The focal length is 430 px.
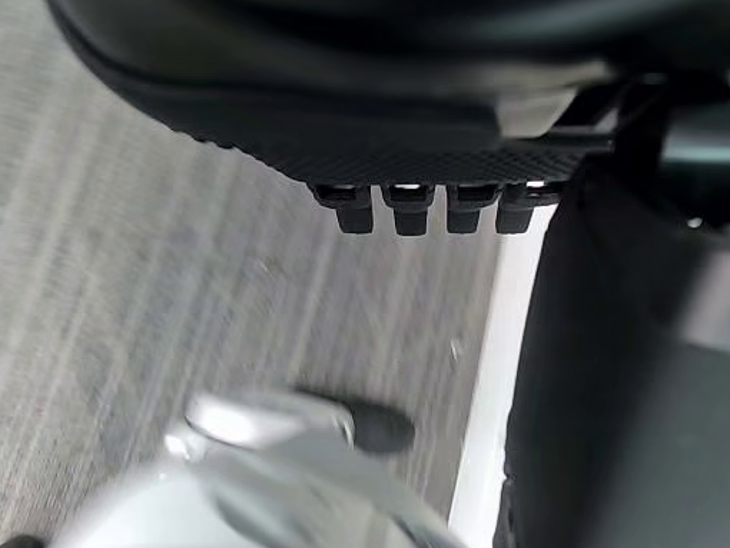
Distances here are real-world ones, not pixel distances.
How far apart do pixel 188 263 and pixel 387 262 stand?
282 millimetres

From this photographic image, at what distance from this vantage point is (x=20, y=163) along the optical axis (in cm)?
62.2

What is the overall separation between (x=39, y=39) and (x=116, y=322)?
40.1cm

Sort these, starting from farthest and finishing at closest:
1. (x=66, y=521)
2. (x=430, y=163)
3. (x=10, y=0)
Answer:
(x=10, y=0), (x=66, y=521), (x=430, y=163)

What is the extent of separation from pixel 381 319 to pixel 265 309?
171 millimetres

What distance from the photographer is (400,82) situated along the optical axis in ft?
0.160

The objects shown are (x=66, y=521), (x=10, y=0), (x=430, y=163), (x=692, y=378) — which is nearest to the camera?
(x=692, y=378)

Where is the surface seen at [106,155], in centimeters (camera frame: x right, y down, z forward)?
(-34.3, -15.7, 64.2)

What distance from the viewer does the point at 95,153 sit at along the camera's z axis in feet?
2.097

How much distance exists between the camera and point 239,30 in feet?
0.158

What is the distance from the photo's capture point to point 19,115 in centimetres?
63.4

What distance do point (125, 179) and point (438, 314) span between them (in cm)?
48.2

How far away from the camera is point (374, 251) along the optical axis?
2.241ft

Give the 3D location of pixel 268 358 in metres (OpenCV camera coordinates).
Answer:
(-0.136, 0.121, 0.621)

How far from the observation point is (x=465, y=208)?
0.400 ft

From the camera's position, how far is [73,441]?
0.565 meters

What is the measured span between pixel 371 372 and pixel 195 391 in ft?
0.790

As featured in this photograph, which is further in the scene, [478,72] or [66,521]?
[66,521]

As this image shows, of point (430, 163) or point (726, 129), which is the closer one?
point (726, 129)

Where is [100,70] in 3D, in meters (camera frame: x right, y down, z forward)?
(-0.031, -0.024, 0.058)

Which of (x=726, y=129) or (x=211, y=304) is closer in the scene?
(x=726, y=129)

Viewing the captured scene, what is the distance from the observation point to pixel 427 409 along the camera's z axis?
0.650 metres

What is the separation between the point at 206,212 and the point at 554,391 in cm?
65.1
